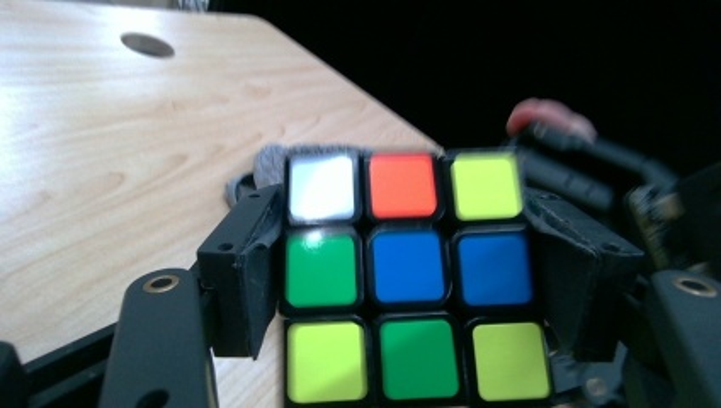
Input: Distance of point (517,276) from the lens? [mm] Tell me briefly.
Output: Point (517,276) is at a depth of 80 mm.
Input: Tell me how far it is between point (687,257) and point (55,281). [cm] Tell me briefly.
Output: As the crow flies, point (687,257) to point (55,281) is 27.5 cm.
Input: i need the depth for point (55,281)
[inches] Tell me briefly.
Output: Relative to the camera, point (55,281) sits at a depth of 7.1 in.
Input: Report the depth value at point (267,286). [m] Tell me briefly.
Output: Point (267,286) appears at a camera distance of 0.083 m.
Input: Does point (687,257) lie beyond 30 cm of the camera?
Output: No
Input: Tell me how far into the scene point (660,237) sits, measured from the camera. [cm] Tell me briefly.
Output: Point (660,237) appears at a camera distance of 14.1 cm.
